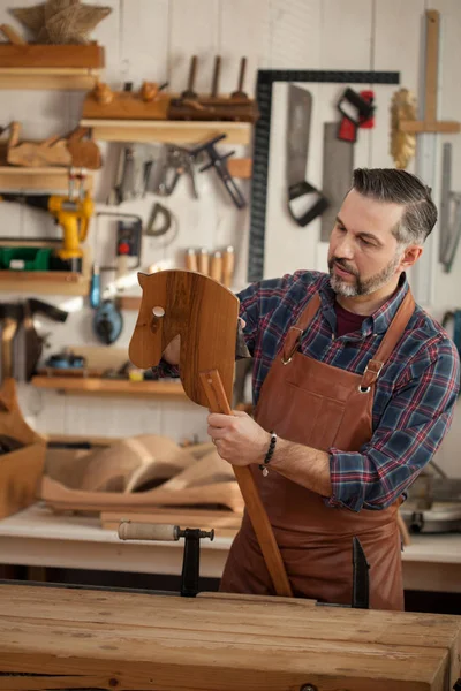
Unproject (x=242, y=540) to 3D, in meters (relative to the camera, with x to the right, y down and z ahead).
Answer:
(0.03, 0.50, 2.56)

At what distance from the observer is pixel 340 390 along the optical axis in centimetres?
239

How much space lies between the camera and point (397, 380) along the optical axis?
7.66 feet

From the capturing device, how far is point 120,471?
3656 mm

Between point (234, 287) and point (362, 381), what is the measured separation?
6.84 ft

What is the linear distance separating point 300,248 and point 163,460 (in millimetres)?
1182

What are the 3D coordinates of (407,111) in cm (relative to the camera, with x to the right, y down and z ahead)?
(75, -100, 425)

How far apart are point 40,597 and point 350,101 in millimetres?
2880

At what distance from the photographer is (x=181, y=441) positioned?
14.5ft

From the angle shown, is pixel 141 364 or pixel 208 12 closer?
pixel 141 364

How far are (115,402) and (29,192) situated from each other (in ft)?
3.36

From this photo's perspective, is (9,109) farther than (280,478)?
Yes

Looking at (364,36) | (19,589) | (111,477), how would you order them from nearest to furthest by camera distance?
(19,589)
(111,477)
(364,36)

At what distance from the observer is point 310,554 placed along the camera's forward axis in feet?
7.91

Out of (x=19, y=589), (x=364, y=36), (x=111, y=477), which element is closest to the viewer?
(x=19, y=589)

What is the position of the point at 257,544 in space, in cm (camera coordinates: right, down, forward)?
(7, 49, 248)

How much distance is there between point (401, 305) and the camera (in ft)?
7.95

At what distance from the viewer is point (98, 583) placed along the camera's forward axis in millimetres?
4305

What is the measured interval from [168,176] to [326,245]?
756mm

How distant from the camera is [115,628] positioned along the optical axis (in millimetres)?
1846

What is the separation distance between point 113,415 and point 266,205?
1158mm

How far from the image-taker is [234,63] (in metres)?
4.35
